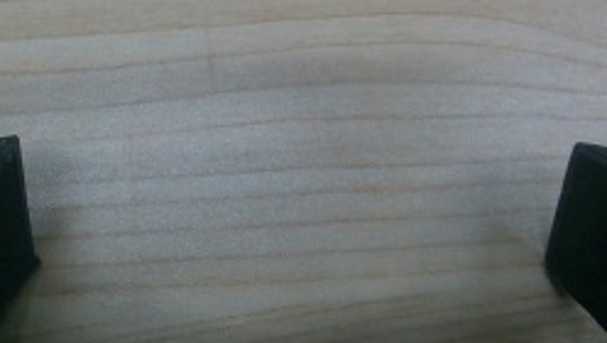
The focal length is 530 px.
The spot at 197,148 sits 103 mm from the camera.
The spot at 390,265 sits 99 mm from the camera.
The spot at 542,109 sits 115 mm from the camera.
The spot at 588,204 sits 84 mm from the camera.
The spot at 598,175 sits 82 mm from the camera.
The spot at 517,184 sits 108 mm from the camera.
